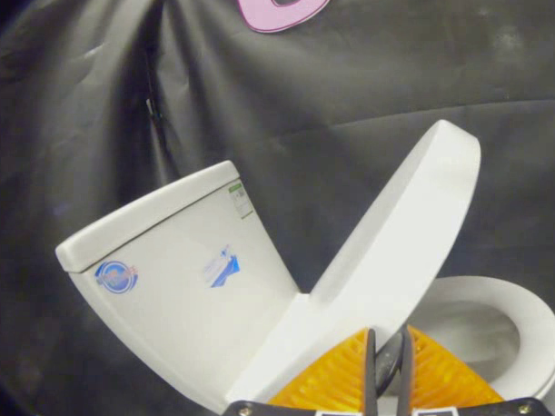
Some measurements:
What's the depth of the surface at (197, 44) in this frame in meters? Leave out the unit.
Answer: 0.884
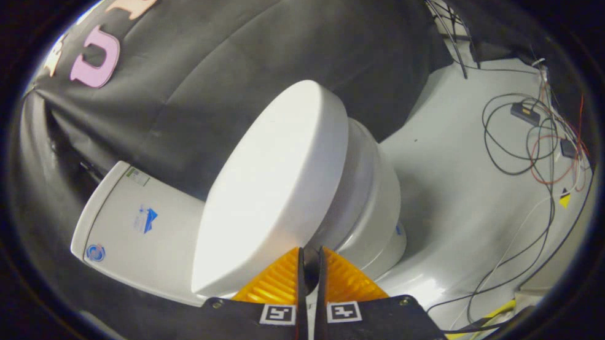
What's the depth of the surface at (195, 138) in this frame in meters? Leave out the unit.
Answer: 0.735
